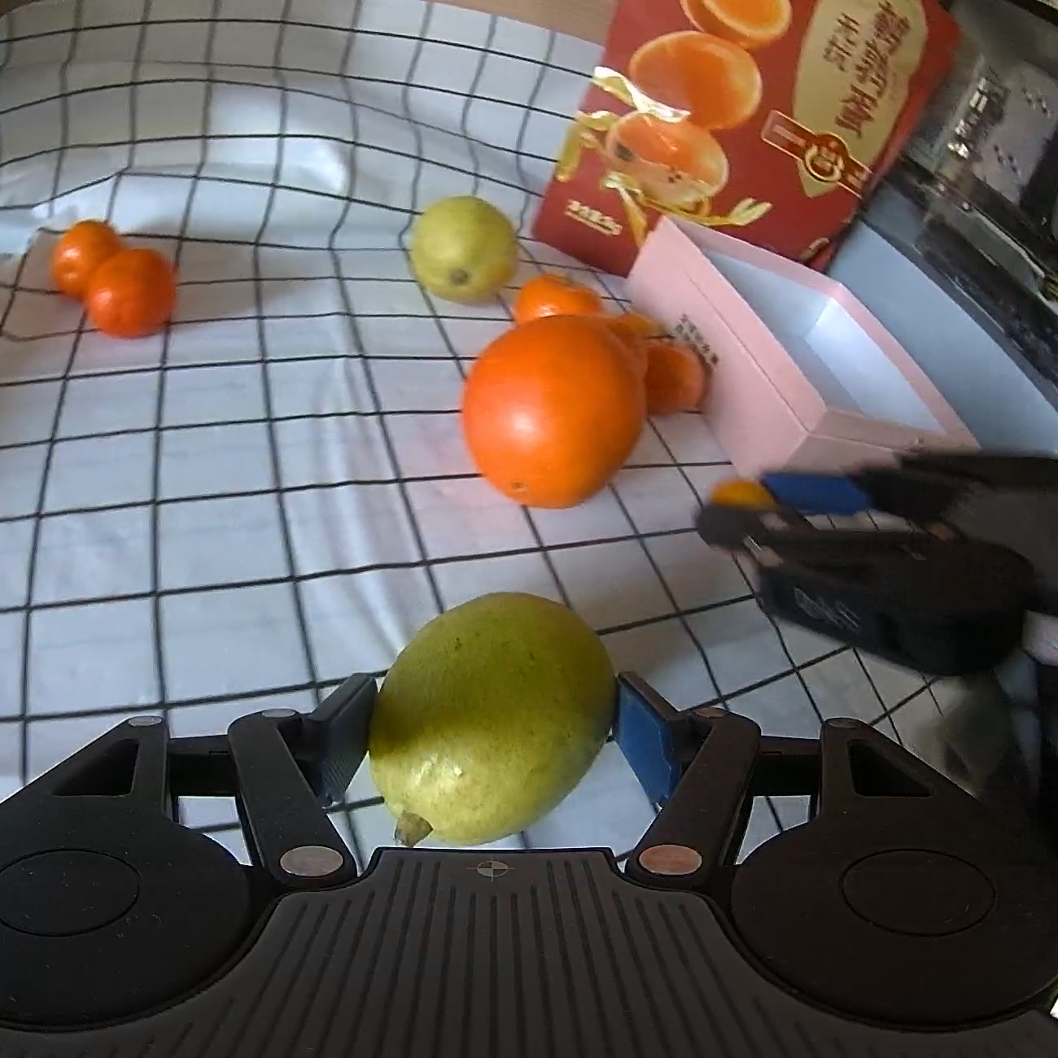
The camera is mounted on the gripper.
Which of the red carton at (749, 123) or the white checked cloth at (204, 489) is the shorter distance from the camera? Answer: white checked cloth
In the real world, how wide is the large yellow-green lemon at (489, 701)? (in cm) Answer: 5.7
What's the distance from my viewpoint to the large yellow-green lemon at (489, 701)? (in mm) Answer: 114
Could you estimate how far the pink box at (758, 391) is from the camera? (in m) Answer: 0.281
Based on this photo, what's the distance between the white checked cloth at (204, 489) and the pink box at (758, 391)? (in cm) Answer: 25.8
